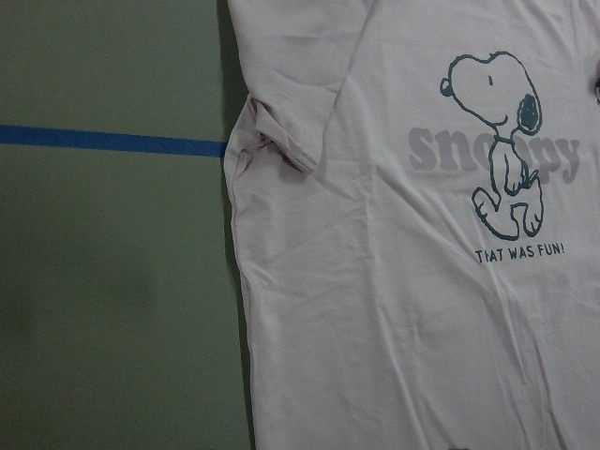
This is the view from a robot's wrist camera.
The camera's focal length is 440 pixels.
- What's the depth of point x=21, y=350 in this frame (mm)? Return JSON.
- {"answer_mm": 219}
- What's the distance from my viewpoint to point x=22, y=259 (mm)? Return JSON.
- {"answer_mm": 224}
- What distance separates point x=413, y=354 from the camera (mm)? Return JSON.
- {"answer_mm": 316}
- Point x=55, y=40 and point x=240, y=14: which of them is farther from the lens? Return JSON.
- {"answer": "point x=240, y=14"}
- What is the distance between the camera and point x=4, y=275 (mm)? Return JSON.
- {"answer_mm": 220}
